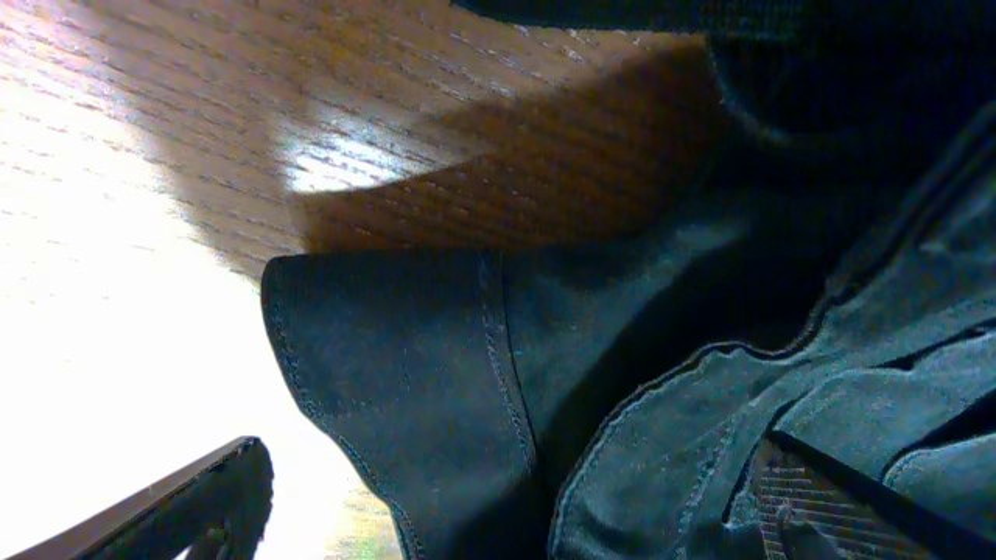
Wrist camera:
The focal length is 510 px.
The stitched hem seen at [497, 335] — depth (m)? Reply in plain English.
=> I'd say 0.097 meters.
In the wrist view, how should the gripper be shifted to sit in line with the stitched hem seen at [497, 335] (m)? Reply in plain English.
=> You'd go 0.000 meters right and 0.020 meters up.
